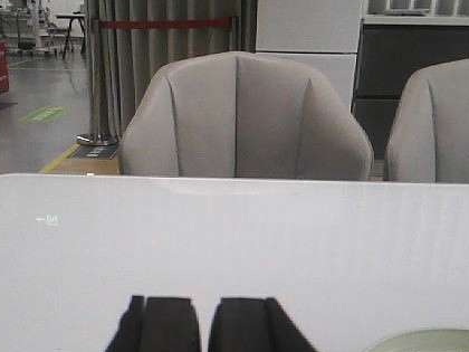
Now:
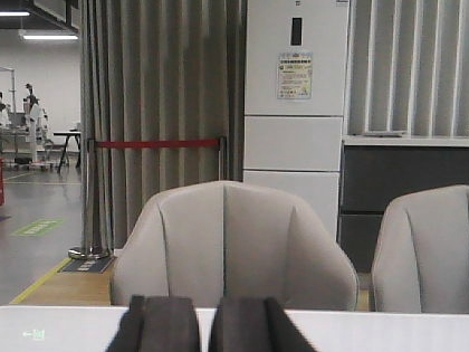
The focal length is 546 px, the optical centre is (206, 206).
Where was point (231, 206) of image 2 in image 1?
[244, 77]
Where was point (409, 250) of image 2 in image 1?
[428, 124]
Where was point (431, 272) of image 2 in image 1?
[449, 146]
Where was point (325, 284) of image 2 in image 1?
[339, 157]
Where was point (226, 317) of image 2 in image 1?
on the gripper
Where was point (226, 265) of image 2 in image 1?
[237, 139]
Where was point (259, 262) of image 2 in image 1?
[271, 136]
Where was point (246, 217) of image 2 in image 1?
[259, 89]
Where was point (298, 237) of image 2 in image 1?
[313, 110]
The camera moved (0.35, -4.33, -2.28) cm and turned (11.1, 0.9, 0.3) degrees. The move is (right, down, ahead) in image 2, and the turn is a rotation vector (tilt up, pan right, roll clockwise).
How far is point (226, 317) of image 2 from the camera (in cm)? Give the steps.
In image 1: it moves with the camera, so can't triangulate
Estimated depth ≈ 10.2 cm
